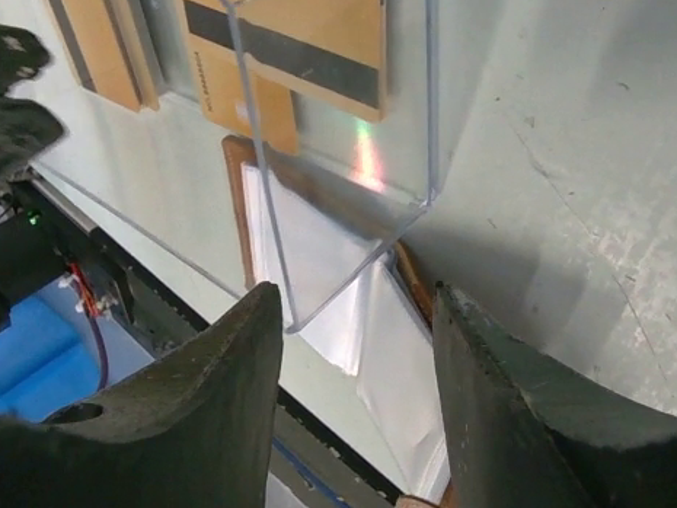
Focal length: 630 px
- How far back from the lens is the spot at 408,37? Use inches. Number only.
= 6.5
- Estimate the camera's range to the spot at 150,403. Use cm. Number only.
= 7.9
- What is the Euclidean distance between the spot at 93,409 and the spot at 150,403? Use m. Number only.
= 0.007
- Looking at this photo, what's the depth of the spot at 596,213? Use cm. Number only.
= 15.6
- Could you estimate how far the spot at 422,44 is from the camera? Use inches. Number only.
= 6.4
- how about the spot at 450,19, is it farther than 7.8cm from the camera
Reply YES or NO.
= YES
